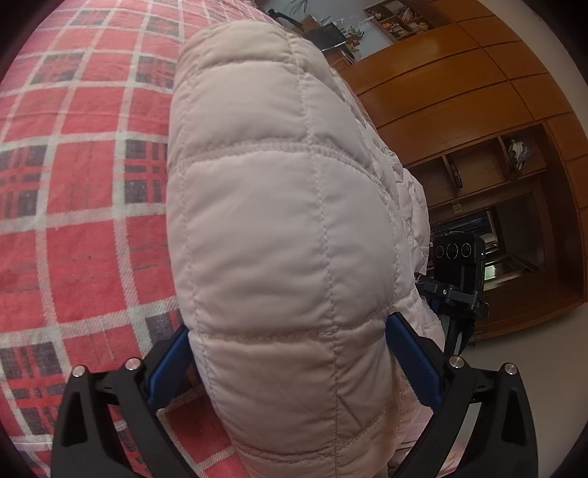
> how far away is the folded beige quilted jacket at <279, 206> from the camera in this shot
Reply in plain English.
Somewhere near 75 mm.
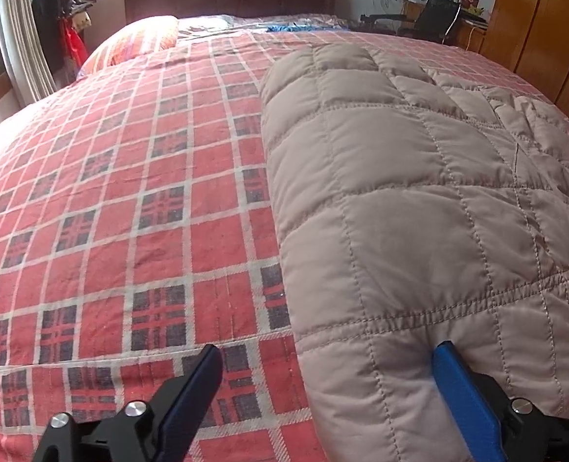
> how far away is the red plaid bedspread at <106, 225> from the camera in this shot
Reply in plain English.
Somewhere near 234 mm.
